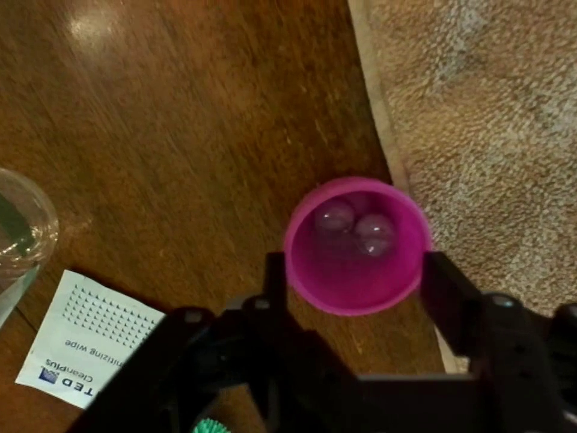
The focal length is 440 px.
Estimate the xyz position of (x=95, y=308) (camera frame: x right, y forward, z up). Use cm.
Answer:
(-9.8, 22.2, -4.7)

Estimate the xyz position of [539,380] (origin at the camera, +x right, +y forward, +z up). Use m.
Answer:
(0.049, 0.087, -0.032)

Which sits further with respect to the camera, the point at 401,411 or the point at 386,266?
the point at 386,266

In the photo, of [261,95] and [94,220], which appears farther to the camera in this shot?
[94,220]

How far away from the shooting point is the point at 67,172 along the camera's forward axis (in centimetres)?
19.8

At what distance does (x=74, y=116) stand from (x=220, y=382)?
0.136m

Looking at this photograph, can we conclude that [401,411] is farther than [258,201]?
No

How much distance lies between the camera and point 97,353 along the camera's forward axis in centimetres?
23.2

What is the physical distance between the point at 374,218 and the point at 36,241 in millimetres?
144

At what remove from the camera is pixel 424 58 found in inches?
6.96

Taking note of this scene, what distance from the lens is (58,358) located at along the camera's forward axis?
0.765ft

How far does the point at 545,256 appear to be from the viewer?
0.702ft

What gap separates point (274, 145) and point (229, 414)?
0.523ft

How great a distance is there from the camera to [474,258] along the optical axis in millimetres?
214

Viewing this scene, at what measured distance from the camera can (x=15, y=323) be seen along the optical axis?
22.9cm

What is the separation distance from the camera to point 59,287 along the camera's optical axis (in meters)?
0.218

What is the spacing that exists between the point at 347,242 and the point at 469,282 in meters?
0.073

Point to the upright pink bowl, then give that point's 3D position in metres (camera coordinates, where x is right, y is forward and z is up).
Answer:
(342,277), at (0.025, 0.205, -0.028)
